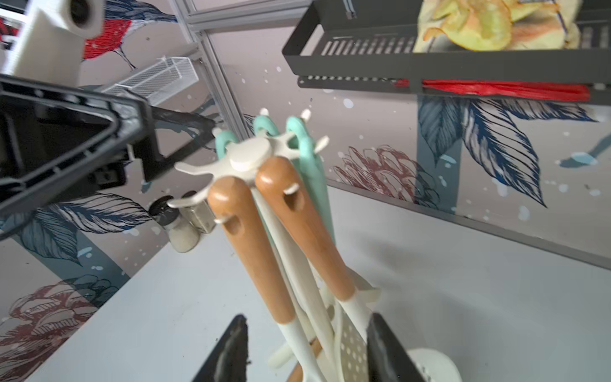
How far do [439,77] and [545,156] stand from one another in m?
0.303

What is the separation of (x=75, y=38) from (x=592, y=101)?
0.432m

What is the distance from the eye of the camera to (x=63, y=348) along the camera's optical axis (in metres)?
0.608

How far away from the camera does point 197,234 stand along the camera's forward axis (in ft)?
2.387

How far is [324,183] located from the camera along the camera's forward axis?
0.178 m

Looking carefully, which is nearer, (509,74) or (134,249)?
(509,74)

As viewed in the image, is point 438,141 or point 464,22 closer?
point 464,22

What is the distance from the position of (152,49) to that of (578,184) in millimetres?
890

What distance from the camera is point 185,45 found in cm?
68.2

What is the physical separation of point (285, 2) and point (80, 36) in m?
0.378

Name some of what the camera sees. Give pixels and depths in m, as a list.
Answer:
- cream kitchen utensil rack (250, 153): 0.171 m

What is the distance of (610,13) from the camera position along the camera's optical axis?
280mm

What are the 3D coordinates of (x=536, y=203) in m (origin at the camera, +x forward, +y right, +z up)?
(0.518, 0.416, -0.019)

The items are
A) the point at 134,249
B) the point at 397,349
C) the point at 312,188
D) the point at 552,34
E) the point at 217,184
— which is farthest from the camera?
the point at 134,249

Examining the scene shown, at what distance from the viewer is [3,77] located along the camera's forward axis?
0.127 m

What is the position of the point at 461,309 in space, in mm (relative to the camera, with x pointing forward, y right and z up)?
(472, 249, -175)

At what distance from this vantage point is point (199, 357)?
1.727 feet

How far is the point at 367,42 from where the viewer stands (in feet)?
1.382
